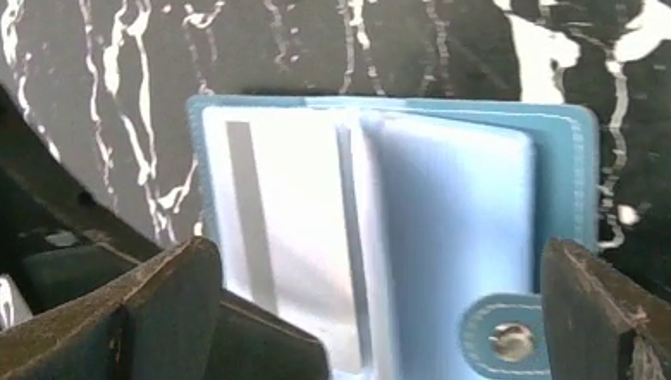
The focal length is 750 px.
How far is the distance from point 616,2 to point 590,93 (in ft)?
0.074

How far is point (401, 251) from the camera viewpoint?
0.737 ft

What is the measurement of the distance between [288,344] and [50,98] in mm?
243

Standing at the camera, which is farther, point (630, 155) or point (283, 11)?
point (283, 11)

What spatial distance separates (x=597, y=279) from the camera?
11.2 centimetres

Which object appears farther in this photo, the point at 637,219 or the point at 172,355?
the point at 637,219

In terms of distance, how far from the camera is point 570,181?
181 mm

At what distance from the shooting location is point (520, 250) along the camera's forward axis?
193 mm

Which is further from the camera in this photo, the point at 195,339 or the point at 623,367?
the point at 195,339

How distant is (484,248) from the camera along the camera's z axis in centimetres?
20.2

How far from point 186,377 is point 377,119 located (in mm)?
108

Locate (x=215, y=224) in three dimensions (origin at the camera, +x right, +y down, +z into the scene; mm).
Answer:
(-47, 13, 304)

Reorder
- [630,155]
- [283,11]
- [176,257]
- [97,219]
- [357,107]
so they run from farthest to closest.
[283,11] → [357,107] → [97,219] → [630,155] → [176,257]

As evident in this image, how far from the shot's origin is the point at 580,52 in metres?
0.175

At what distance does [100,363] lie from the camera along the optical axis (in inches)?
3.84

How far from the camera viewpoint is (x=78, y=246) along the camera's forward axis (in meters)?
0.201

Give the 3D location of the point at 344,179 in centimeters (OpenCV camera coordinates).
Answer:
(0.3, -0.3, 23.2)

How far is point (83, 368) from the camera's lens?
0.092 m

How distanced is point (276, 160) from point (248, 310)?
0.202 ft

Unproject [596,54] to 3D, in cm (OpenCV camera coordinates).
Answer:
(6.2, -3.2, 17.2)

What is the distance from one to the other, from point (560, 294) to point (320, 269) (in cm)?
13.0

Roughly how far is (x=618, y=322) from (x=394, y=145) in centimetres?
12.6

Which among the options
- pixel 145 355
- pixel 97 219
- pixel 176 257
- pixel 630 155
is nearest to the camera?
pixel 145 355
